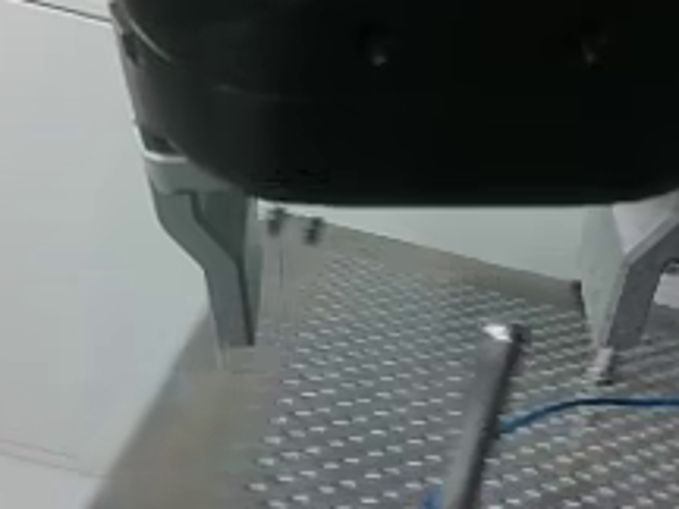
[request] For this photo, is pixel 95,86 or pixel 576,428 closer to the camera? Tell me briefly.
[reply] Pixel 576,428.
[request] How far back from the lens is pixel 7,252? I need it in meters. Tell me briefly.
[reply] Looks like 1.32 meters.
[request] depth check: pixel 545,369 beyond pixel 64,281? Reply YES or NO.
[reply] NO
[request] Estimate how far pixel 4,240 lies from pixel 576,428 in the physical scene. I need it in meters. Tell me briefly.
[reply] Looks like 0.98 meters.
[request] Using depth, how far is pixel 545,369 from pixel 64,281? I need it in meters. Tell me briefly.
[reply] 0.89 meters
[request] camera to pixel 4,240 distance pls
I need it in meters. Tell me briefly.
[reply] I'd estimate 1.32 meters.
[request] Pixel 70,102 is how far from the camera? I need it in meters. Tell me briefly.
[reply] 1.22 meters, roughly.
